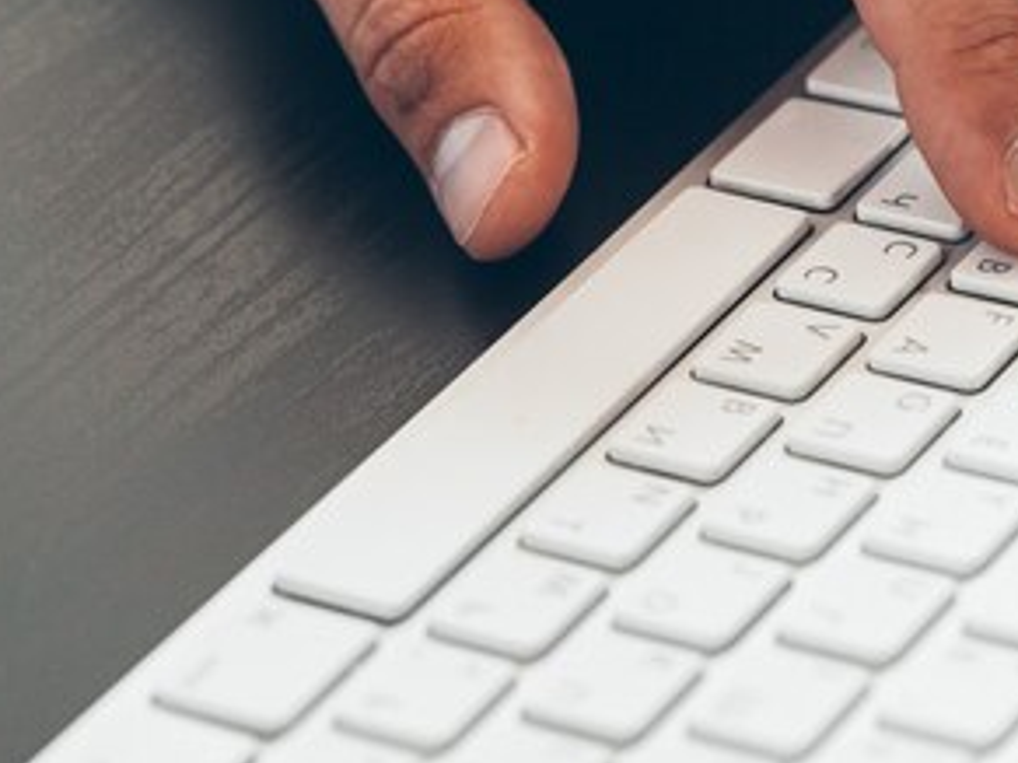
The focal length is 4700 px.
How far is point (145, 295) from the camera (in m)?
0.613
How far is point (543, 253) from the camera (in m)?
0.615
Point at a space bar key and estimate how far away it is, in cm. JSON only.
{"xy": [526, 407], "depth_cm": 57.1}
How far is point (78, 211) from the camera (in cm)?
63.0
